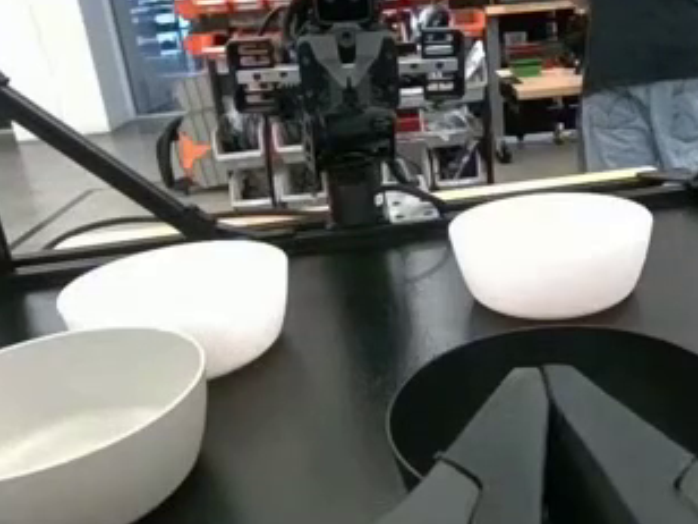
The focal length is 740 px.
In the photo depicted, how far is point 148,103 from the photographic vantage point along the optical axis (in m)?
5.541

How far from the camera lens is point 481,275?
0.550 m

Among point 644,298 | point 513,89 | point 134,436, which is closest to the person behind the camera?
point 134,436

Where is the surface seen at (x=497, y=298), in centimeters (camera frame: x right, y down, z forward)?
(11.3, 2.7, 54.7)

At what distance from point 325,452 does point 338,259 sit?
33.1cm

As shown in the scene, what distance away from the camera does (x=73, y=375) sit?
48.1 cm

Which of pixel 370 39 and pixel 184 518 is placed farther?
pixel 370 39

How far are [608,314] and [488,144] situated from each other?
1.946 metres

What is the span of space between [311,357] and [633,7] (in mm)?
1217

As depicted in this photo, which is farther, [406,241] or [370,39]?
[406,241]

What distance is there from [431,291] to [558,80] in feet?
6.202

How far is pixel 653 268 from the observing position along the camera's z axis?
59.1 centimetres

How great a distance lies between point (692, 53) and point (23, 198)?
11.630 feet

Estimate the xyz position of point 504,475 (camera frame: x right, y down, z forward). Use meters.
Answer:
(0.015, 0.021, 0.069)

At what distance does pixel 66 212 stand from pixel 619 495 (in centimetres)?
395.2

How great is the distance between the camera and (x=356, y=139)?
28.87 inches

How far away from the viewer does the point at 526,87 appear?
2.290 meters

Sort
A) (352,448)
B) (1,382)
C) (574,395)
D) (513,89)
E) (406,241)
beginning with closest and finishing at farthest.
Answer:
(574,395) < (352,448) < (1,382) < (406,241) < (513,89)

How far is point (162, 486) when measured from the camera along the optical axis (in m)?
0.389

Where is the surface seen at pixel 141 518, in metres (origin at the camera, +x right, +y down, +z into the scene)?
(-0.104, 0.131, 0.396)

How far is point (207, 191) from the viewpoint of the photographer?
364.9 cm

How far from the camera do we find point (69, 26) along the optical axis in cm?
516.4
